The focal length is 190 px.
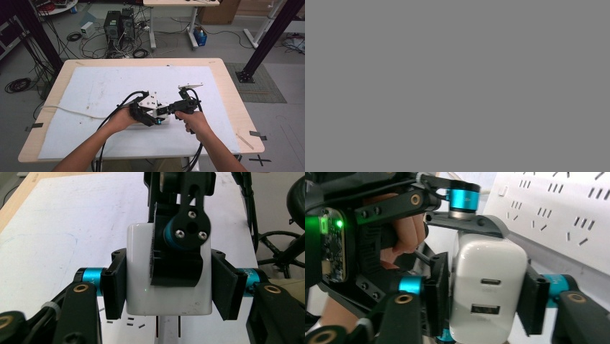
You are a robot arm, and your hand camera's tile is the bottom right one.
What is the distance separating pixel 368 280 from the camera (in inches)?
3.97

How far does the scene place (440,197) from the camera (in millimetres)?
87

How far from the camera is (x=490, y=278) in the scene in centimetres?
6.1

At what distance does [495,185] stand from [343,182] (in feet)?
0.70

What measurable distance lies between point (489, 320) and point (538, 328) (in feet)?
0.12

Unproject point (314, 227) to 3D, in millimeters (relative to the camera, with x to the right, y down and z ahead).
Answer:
(-68, -15, 89)

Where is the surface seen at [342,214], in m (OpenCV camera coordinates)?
(-0.057, -0.021, 0.092)

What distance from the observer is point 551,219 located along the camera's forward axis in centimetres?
18.1

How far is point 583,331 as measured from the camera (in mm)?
65

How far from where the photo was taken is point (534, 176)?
0.21 meters

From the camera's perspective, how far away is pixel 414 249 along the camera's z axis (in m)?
0.18

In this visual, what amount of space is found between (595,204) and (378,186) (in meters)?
0.16

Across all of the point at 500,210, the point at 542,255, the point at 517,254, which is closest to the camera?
the point at 517,254

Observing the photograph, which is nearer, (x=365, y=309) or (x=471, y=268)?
(x=471, y=268)

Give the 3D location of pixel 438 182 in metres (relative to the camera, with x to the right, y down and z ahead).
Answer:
(-0.008, -0.032, 0.080)

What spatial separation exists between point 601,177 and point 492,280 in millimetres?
154

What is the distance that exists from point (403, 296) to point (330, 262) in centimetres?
4.7

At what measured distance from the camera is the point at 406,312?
7.7 centimetres

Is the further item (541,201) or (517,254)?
(541,201)

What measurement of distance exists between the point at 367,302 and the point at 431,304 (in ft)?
0.13

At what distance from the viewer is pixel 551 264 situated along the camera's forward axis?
0.675 feet

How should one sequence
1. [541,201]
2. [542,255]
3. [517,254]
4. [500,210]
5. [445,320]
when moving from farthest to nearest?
[500,210]
[542,255]
[541,201]
[445,320]
[517,254]
